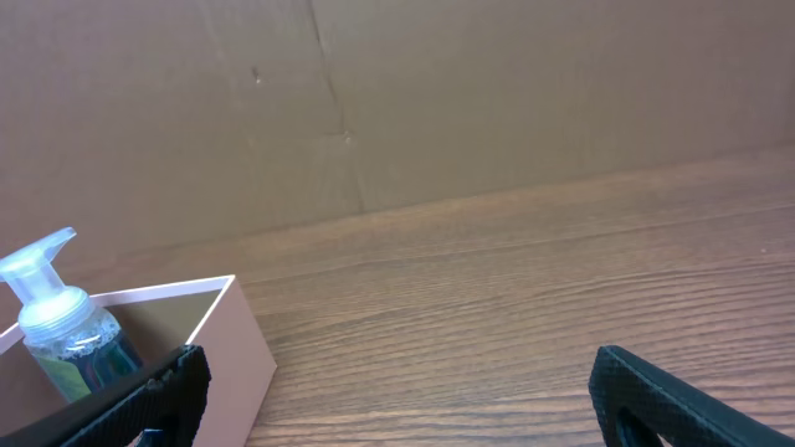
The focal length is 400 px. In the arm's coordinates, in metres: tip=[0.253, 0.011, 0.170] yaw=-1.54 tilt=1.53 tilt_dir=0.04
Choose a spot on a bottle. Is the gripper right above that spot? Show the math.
Bottle: pixel (78, 345)
Spot straight below the gripper: below the image
Offset right in the image ≈ -0.250 m
Offset up in the image ≈ 0.146 m
Image right, in the arm's axes = (cos(yaw), sin(yaw)) = (cos(-1.54), sin(-1.54)) = (0.031, -1.000)
Image up, in the arm's axes = (-sin(yaw), cos(yaw)) = (1.000, 0.031)
Move = offset right × image right + offset up × image up = -0.250 × (0.031, -1.000) + 0.146 × (1.000, 0.031) = (0.138, 0.255) m
New position = tip + move = (0.253, 0.011) + (0.138, 0.255) = (0.391, 0.266) m
Length of the move = √(0.138² + 0.255²) = 0.290 m
Lined up (within 0.02 m)? 0.290 ≥ 0.02, so no
